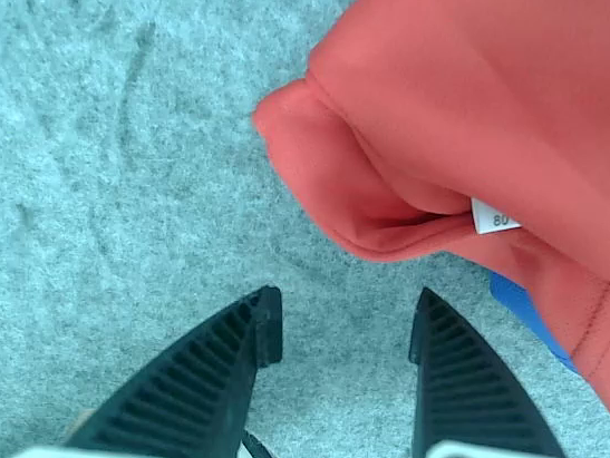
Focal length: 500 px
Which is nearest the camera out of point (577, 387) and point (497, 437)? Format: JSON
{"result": "point (497, 437)"}
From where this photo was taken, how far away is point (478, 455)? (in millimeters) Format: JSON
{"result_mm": 73}
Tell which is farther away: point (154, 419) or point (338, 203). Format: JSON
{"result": "point (338, 203)"}
